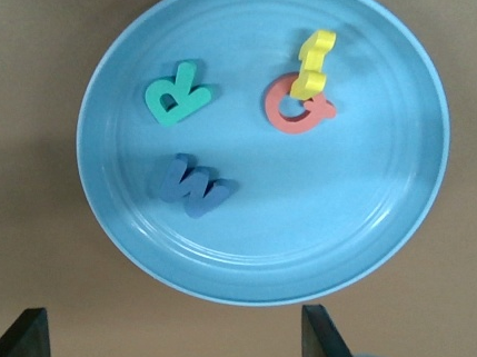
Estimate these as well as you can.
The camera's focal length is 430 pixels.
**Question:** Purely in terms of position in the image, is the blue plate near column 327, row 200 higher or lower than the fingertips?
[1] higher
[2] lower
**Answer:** [1] higher

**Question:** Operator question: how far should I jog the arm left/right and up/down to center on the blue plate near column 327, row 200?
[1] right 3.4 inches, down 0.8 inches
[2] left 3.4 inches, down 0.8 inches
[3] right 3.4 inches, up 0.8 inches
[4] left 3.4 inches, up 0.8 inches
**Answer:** [3] right 3.4 inches, up 0.8 inches

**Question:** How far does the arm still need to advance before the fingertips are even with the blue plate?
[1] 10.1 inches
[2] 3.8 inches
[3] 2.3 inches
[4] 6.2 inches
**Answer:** [2] 3.8 inches

